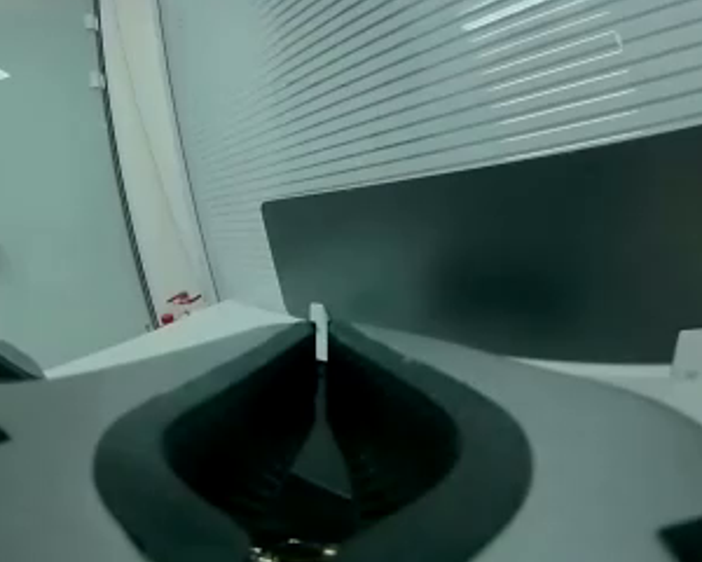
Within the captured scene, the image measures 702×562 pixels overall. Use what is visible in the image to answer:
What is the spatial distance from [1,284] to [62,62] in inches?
44.84

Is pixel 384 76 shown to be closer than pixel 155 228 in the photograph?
Yes

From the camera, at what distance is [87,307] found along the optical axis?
1.542 meters

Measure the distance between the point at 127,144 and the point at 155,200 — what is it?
0.319 m

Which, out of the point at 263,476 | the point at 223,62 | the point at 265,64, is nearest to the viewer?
the point at 263,476

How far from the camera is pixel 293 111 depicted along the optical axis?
562 mm

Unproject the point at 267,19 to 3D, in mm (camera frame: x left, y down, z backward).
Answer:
(152, -468, -513)

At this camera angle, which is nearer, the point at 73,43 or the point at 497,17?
the point at 497,17

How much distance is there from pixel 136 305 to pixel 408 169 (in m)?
1.698

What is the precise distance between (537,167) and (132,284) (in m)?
1.841

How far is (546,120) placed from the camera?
0.333 metres

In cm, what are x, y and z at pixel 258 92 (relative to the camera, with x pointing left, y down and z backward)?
(18.1, -35.7, -60.1)

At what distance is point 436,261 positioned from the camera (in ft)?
1.507

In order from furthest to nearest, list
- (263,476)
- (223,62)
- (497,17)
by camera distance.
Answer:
1. (223,62)
2. (497,17)
3. (263,476)

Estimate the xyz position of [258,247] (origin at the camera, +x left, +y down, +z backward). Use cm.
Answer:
(20.5, -7.0, -78.0)

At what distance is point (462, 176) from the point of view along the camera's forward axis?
38.8 centimetres

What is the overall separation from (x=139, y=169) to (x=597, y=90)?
1.822 metres

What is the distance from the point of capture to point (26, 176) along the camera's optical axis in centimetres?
124.0

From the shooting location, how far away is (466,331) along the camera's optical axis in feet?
1.562

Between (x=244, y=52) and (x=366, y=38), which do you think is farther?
(x=244, y=52)

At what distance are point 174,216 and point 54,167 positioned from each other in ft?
2.120

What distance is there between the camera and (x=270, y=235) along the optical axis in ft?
2.197

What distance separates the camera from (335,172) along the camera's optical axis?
1.826 feet
